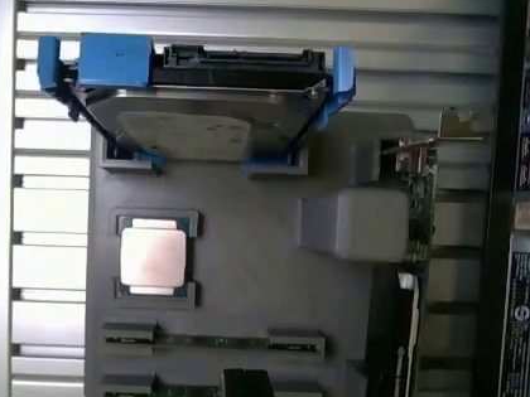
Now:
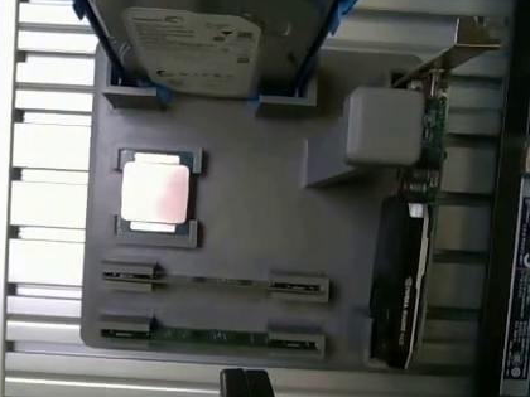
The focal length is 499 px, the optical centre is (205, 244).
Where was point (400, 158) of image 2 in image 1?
[386, 256]
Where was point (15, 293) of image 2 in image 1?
[19, 353]
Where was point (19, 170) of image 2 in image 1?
[20, 234]
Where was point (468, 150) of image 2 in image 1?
[459, 204]
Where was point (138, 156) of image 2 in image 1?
[135, 222]
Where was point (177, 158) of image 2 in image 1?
[173, 223]
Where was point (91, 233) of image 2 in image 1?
[91, 297]
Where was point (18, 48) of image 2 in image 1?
[15, 115]
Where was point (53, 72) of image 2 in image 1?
[50, 137]
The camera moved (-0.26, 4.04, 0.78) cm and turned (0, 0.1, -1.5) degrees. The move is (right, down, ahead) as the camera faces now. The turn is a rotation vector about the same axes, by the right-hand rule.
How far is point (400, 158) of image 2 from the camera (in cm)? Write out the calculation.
In image 1: (386, 256)
Lens distortion: small
Corrected for the turn = (386, 256) rotated by (0, -0.1, 1.5) degrees = (385, 261)
Parallax in y = 261 − 158 = 103 px
Pixels from centre = 261 − 244 = 17 px
Depth = (focal length × move down − pixels from centre × move ahead) / parallax = (499 × 4.04 − 17 × 0.78) / 103 = (2015.96 − 13.26) / 103 = 2002.7 / 103 = 19.4 cm
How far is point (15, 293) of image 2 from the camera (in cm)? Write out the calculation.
In image 1: (19, 353)
Lens distortion: small
Corrected for the turn = (19, 353) rotated by (0, -0.1, 1.5) degrees = (15, 348)
Parallax in y = 348 − 293 = 55 px
Pixels from centre = 348 − 244 = 104 px
Depth = (focal length × move down − pixels from centre × move ahead) / parallax = (499 × 4.04 − 104 × 0.78) / 55 = (2015.96 − 81.12) / 55 = 1934.84 / 55 = 35.2 cm
